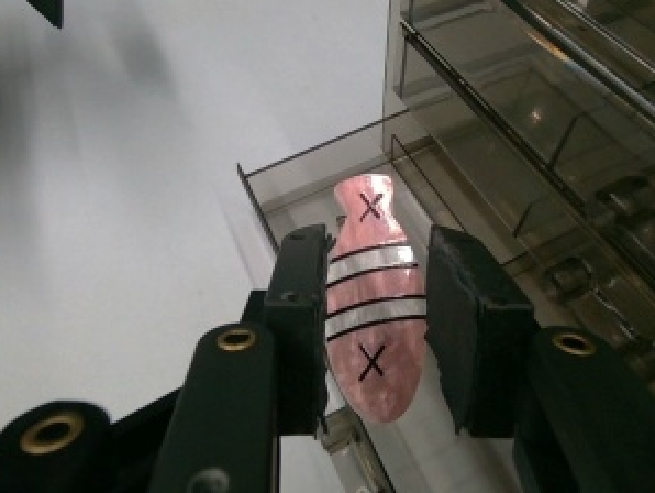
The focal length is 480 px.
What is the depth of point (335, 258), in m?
0.096
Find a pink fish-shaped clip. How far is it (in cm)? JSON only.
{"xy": [376, 300], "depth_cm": 9.1}
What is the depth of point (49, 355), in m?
0.182
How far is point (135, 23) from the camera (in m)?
0.302
